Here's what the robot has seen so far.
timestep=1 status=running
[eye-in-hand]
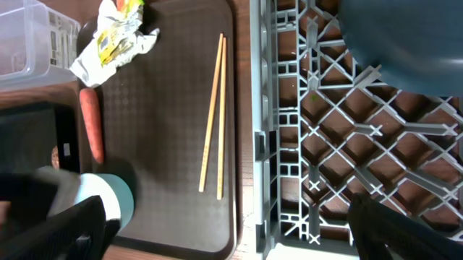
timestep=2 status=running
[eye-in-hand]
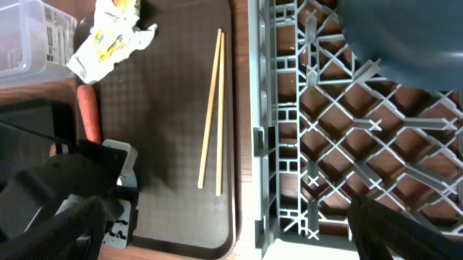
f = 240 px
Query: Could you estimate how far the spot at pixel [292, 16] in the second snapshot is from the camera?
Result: 29.9 cm.
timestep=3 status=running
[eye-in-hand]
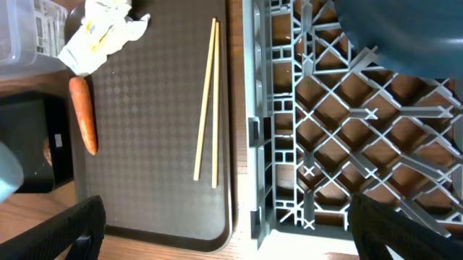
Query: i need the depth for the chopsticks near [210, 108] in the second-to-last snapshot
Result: 34.9 cm.
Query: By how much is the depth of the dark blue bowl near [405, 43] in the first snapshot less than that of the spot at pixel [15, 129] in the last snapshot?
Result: 29.7 cm.
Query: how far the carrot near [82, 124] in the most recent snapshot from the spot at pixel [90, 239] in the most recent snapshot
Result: 37.7 cm.
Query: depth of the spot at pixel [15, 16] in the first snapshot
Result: 42.2 cm.
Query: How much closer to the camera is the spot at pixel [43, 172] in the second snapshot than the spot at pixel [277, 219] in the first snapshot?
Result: 12.0 cm.
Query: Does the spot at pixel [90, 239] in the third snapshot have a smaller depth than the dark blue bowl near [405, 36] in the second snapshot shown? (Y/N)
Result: Y.
